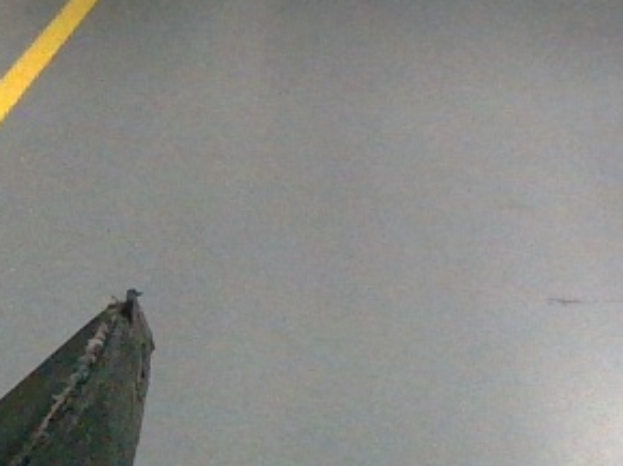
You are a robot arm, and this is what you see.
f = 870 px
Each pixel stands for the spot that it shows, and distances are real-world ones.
Could you work out the distance between the spot at pixel (x=71, y=344) and the spot at pixel (x=69, y=387)?
~0.8 centimetres
is the spot at pixel (x=566, y=434) behind the spot at pixel (x=69, y=387) depth-wise
Yes or no?
yes
Estimate the distance from the camera to the spot at pixel (x=71, y=344).
~9.5 centimetres
quick q: the spot at pixel (x=91, y=419) under 20 centimetres from the cam? Yes or no?
yes
Give the depth of the spot at pixel (x=3, y=437) relative to the camera.
~8.3 centimetres
